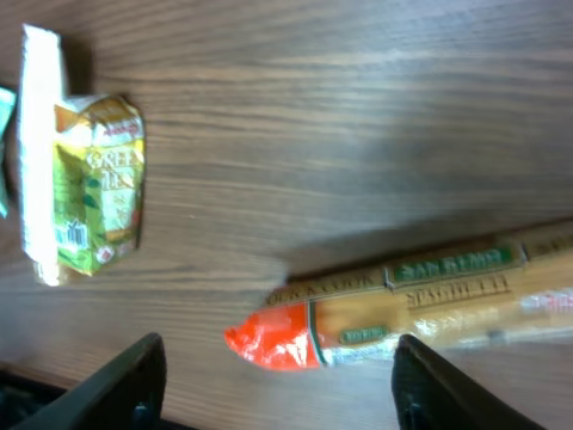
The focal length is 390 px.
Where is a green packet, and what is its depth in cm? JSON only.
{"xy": [81, 131], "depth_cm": 26.5}
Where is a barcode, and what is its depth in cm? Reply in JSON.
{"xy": [71, 234], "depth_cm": 29.4}
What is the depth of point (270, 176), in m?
0.284
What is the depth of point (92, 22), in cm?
28.9
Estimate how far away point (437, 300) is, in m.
0.219
